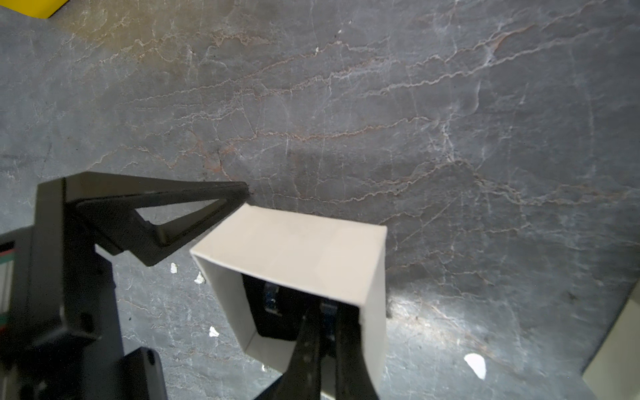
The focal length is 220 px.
**Judging by depth only, is the point at (x=559, y=254) nearer to the viewer than the point at (x=244, y=268)?**
No.

**What's the distance to the point at (x=559, y=91) from the camera position in m?**
That's 0.096m.

**The point at (x=305, y=178) is less than 0.1m from camera, true?**
No.

